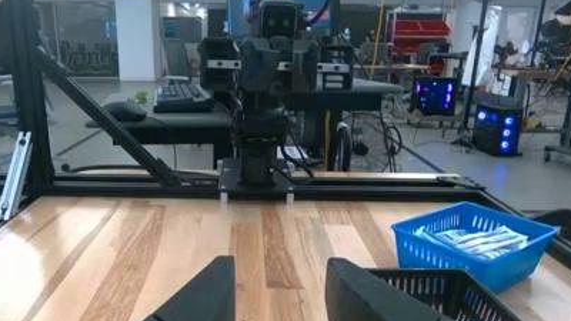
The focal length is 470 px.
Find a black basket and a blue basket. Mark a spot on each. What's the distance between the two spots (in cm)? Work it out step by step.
Black basket: pixel (444, 288), depth ≈ 41.7 cm
Blue basket: pixel (501, 271), depth ≈ 44.7 cm
Difference across the image ≈ 7.0 cm
Depth difference = 44.7 − 41.7 = 3.0 cm
Distance = √(difference across the image² + depth difference²) = √(7.0² + 3.0²) = 7.6 cm
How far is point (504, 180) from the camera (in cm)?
339.9
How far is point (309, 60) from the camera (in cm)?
55.3
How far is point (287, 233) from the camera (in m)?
0.629
